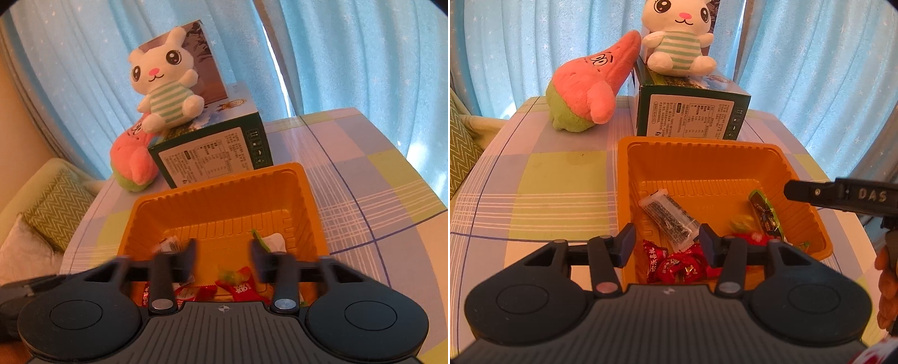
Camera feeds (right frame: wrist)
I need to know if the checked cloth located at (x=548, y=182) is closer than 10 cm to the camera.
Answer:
no
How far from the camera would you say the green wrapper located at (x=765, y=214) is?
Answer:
The range from the camera to the green wrapper located at (x=765, y=214) is 28.2 cm.
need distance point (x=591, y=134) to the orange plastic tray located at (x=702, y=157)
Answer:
Going straight from point (x=591, y=134) to the orange plastic tray located at (x=702, y=157) covers 22.3 cm.
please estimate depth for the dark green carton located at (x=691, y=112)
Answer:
Measured from the camera, the dark green carton located at (x=691, y=112) is 34.3 cm away.
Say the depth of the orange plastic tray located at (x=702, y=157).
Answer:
The camera is separated from the orange plastic tray located at (x=702, y=157) by 31.0 cm.
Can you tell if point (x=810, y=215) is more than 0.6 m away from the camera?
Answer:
no
